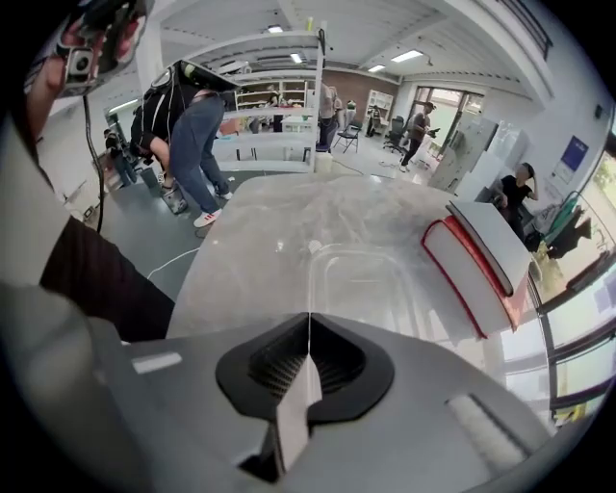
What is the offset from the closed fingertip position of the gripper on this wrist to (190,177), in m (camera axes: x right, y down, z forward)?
(-0.854, -0.510, 0.690)

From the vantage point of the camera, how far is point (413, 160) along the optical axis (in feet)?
11.175

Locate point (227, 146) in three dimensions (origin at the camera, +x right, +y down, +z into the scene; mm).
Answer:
(-1153, -1308, 1611)

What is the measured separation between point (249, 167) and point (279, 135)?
0.734 meters

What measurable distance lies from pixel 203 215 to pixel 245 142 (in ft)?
3.886

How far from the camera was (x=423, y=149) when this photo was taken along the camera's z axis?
3061 mm

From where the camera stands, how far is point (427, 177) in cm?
277.4

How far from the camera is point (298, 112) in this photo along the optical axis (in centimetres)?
125.5

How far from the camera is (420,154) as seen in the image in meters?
3.202

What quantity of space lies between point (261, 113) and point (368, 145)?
3.683 m

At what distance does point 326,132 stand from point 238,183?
146.8 cm

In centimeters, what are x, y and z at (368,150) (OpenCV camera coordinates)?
(154.6, -251.5, 345.1)

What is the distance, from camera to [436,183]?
2.526m

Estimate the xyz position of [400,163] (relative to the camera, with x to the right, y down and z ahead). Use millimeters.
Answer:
(2193, -1947, 2984)

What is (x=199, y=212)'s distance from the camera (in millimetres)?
1240

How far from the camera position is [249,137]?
175.2 cm

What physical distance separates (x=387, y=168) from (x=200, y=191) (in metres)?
3.412

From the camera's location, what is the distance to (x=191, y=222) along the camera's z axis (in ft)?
3.747

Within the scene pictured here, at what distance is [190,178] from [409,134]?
372.7cm
